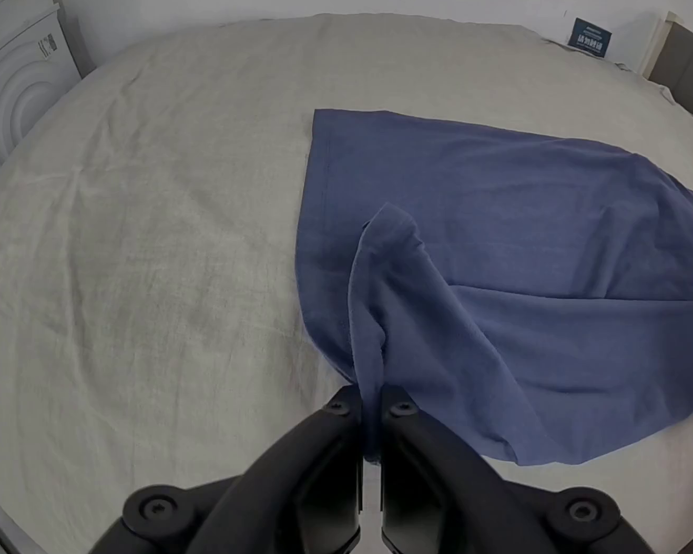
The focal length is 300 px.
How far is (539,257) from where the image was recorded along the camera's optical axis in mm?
203

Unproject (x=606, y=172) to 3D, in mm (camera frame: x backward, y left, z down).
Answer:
(-244, -303, -119)

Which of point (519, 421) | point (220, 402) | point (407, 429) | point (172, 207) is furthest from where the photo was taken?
point (172, 207)

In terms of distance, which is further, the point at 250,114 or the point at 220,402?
the point at 250,114

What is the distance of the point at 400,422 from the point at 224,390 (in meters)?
0.136

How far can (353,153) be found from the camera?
26.5 cm

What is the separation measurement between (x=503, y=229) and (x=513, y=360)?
0.110 metres

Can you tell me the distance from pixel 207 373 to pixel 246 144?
0.739ft

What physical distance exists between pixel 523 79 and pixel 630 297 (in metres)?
0.411

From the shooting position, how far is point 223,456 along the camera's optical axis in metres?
0.155

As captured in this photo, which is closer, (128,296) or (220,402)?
(220,402)

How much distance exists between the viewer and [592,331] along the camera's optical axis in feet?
0.548

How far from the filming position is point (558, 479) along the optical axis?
13.2 centimetres

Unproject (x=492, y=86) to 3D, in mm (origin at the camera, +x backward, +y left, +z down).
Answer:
(-343, -212, -282)

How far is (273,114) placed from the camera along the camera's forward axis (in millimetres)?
305

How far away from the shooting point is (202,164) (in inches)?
10.67

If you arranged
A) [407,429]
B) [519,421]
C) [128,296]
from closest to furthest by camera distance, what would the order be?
1. [407,429]
2. [519,421]
3. [128,296]

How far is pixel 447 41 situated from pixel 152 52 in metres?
0.776

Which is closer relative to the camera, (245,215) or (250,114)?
(245,215)

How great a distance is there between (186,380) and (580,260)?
31.4 cm

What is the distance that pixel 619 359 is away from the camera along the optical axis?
155 mm

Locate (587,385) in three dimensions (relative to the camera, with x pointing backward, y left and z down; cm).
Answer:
(-15.3, -16.4, 7.9)

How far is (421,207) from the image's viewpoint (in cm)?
23.3
